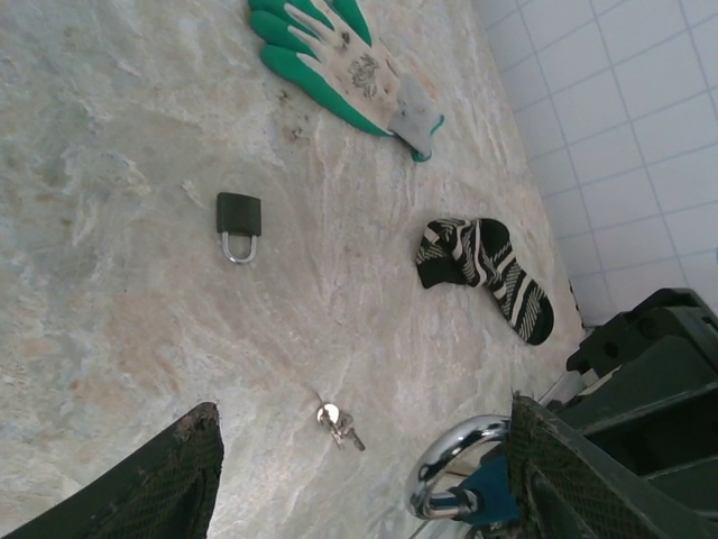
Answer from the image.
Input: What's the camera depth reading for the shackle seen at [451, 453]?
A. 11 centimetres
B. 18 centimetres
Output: A. 11 centimetres
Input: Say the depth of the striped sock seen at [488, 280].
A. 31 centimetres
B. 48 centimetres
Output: B. 48 centimetres
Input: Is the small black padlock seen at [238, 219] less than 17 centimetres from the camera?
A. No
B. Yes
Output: A. No
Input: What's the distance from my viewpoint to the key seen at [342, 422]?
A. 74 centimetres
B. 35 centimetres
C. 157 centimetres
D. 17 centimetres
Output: B. 35 centimetres
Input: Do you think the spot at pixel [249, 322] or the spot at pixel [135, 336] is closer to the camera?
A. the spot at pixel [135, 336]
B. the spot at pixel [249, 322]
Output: A. the spot at pixel [135, 336]
